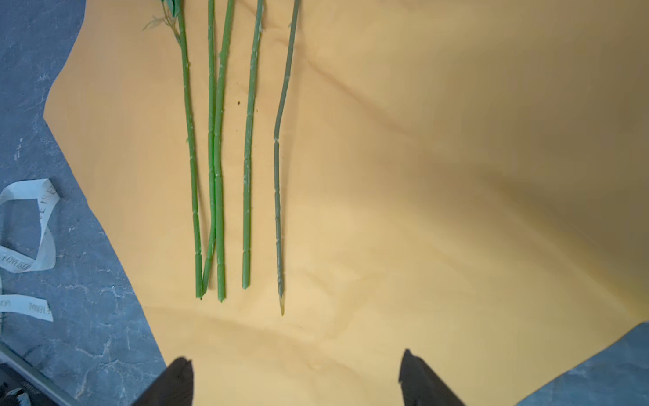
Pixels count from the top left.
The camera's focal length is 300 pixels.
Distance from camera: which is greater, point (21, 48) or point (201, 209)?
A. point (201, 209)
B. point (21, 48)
B
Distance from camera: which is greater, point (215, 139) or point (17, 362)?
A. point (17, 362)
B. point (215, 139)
A
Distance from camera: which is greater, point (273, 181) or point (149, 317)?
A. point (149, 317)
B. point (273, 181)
A
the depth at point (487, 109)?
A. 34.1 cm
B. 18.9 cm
B
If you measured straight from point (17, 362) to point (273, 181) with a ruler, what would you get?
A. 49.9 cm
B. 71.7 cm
A
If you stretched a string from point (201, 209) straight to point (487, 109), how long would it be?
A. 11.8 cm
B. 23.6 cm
B
